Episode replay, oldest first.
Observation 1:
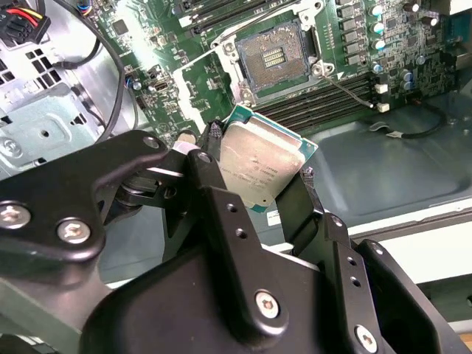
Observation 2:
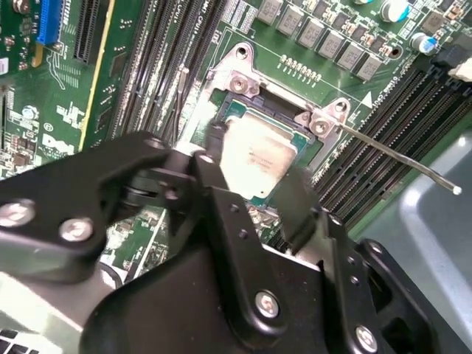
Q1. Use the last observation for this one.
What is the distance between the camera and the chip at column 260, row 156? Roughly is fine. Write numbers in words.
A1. sixteen centimetres

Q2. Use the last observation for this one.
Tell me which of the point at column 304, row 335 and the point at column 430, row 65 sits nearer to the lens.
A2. the point at column 304, row 335

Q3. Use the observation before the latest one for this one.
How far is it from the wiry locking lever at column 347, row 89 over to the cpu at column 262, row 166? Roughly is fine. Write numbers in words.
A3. eighteen centimetres

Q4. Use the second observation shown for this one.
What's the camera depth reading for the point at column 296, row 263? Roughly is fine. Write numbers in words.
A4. nine centimetres

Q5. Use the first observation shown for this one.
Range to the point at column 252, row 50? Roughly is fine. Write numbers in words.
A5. twenty-seven centimetres

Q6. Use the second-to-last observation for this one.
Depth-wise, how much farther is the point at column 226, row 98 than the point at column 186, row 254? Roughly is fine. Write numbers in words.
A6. twenty-two centimetres

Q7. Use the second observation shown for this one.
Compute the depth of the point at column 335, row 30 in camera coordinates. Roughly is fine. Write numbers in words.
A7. thirteen centimetres

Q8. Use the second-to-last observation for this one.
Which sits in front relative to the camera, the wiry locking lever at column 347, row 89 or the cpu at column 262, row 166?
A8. the cpu

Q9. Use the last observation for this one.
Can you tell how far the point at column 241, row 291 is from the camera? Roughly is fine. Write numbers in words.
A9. six centimetres

